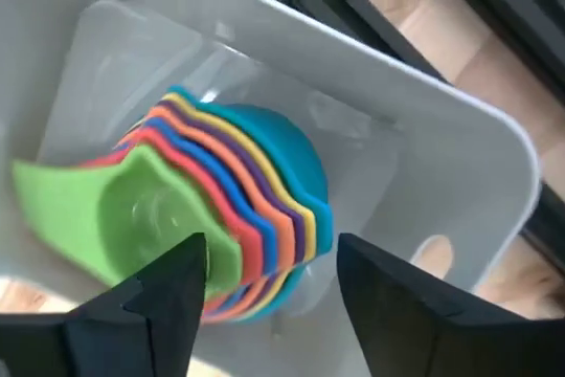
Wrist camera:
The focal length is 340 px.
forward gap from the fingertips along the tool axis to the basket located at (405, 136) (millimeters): 76
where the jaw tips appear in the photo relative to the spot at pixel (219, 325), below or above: above
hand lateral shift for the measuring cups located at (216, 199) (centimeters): left 1.9
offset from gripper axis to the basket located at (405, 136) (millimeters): right 73; up 22
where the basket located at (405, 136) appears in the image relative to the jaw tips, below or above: above
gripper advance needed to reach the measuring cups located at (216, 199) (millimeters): 9
